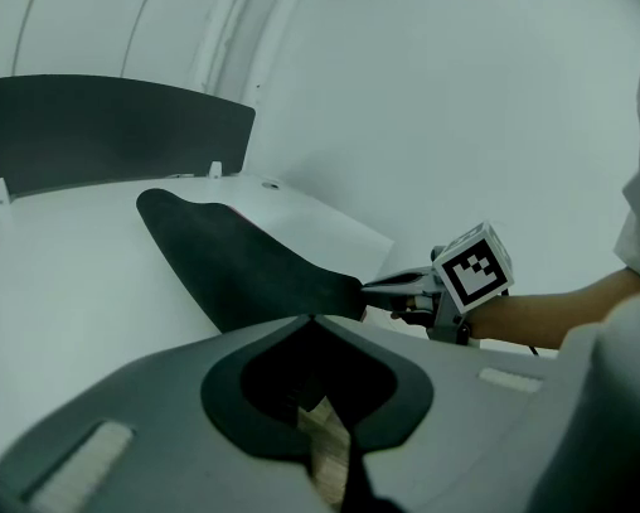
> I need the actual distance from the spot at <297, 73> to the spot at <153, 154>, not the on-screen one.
626 mm
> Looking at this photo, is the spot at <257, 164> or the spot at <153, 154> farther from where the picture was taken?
The spot at <257, 164>
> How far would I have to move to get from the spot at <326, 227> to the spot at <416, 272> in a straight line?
315 mm
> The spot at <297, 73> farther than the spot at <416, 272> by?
279 mm
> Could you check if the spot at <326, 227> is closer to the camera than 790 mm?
Yes
